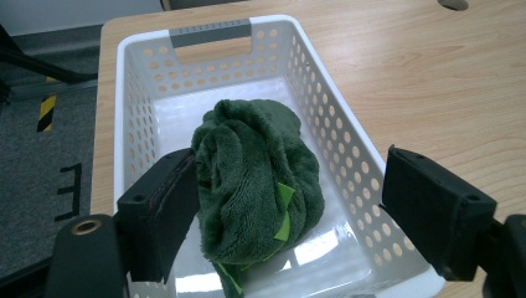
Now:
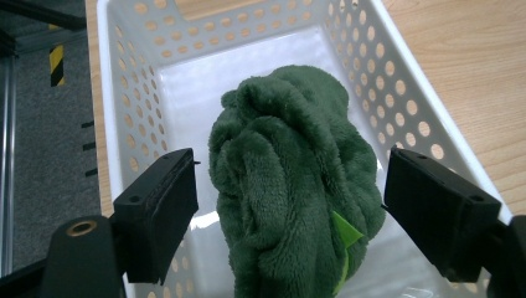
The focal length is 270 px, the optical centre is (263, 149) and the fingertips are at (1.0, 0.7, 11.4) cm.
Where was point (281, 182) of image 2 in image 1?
[239, 151]
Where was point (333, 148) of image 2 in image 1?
[278, 139]
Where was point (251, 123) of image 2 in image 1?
[222, 123]
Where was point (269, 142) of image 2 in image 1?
[234, 131]
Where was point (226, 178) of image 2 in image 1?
[202, 166]
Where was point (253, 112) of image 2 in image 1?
[225, 119]
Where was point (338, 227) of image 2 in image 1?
[280, 191]
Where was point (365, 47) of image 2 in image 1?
[310, 87]
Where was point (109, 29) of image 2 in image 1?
[125, 64]
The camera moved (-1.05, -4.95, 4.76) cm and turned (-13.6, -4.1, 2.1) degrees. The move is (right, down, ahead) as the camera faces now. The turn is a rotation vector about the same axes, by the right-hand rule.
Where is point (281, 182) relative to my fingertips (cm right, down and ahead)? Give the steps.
In image 1: (239, 151)
Lens distortion: small
Without the rotation = (239, 151) rotated by (13.6, 4.1, -2.1) degrees = (257, 86)
Shift in y = 86 - 182 = -96 px
Pixels from centre = 86 - 149 = -63 px
Depth = (focal length * move down - pixels from centre * move ahead) / shift = (270 * (-4.95) - (-63) * 4.76) / (-96) = (-1336.5 - (-299.88)) / (-96) = -1036.62 / (-96) = 10.8 cm
Right of the camera = (x - centre x) * depth / focal length = (281 - 263) * 10.8 / 270 = 0.7 cm
Down from the camera = (y - centre y) * depth / focal length = (182 - 149) * 10.8 / 270 = 1.3 cm
From the fingertips = (right, down, depth) - fingertips = (0.7, 1.3, 10.8) - (1.0, 0.7, 11.4) = (-0.3, 0.6, -0.6) cm
Between the fingers? yes
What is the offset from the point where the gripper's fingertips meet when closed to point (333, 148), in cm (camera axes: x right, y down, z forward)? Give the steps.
In image 1: (278, 139)
Lens distortion: small
Without the rotation = (278, 139) rotated by (13.6, 4.1, -2.1) degrees = (297, 72)
Shift in y = 72 - 148 = -76 px
Pixels from centre = 72 - 149 = -77 px
Depth = (focal length * move down - pixels from centre * move ahead) / shift = (270 * (-4.95) - (-77) * 4.76) / (-76) = (-1336.5 - (-366.52)) / (-76) = -969.98 / (-76) = 12.8 cm
Right of the camera = (x - centre x) * depth / focal length = (333 - 263) * 12.8 / 270 = 3.3 cm
Down from the camera = (y - centre y) * depth / focal length = (148 - 149) * 12.8 / 270 = 0.0 cm
From the fingertips = (right, down, depth) - fingertips = (3.3, 0.0, 12.8) - (1.0, 0.7, 11.4) = (2.3, -0.7, 1.4) cm
Between the fingers? no
